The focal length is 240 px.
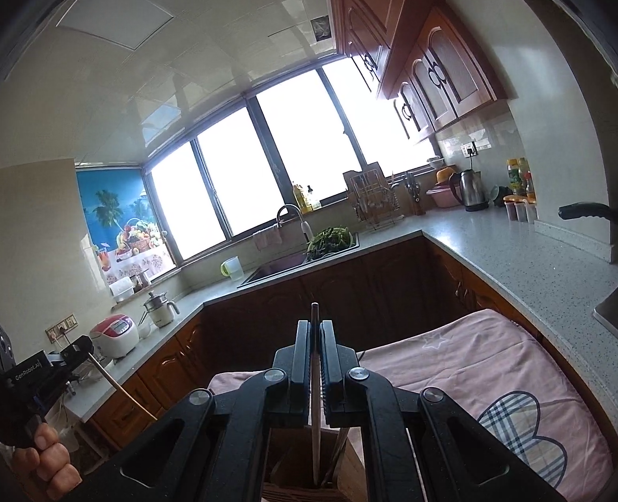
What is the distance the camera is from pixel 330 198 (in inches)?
73.01

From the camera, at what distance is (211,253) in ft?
6.676

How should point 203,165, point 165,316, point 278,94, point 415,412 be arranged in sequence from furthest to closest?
point 203,165, point 278,94, point 165,316, point 415,412

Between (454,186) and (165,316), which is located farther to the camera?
(165,316)

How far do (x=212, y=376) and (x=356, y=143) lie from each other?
1.983m

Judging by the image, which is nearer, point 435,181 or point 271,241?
point 435,181

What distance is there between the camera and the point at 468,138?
3.753ft

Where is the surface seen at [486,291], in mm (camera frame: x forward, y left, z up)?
(558, -511, -109)

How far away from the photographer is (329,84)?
5.568 feet

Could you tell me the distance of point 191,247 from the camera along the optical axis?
2.256 m

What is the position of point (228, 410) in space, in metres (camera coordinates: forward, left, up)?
(0.061, 0.026, -0.050)

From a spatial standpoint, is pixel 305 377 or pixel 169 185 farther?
pixel 169 185

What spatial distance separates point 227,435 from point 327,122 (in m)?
2.081

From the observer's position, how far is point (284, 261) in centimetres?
174.7

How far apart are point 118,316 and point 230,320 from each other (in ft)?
2.416

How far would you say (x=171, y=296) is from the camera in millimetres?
1925

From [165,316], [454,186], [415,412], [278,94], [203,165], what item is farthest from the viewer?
[203,165]

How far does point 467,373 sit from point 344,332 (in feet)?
3.549

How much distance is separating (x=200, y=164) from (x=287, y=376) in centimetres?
235.7

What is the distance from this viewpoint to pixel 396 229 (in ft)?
4.451

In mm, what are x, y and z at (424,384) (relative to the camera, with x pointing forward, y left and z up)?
(359, -213, -242)

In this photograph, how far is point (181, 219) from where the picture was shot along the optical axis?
2209mm

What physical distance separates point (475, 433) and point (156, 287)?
2.239 meters
